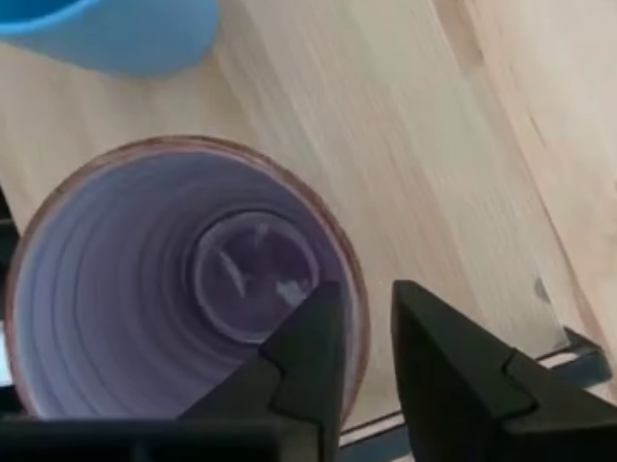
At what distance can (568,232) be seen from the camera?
14.08 inches

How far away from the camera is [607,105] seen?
13.84 inches

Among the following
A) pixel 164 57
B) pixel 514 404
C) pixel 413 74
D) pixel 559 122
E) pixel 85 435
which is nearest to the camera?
pixel 85 435

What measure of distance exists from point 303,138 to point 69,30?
0.110 m

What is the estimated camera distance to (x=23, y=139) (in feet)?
0.797

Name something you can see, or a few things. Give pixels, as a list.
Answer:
- purple mug (181, 280)

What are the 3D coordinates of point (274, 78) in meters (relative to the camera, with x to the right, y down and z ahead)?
(-0.014, -0.064, 0.231)

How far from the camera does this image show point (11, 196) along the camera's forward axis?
9.66 inches

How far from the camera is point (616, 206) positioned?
0.354 meters

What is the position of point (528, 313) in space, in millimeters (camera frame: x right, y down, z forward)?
(88, 33, 222)

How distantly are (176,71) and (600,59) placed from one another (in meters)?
0.277

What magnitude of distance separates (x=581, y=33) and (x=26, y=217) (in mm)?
343

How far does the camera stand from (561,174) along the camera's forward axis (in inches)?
14.03

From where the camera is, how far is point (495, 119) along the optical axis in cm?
35.9

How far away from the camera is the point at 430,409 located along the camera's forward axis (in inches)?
3.22

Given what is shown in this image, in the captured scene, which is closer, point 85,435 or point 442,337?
point 85,435

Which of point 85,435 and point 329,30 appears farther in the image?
point 329,30
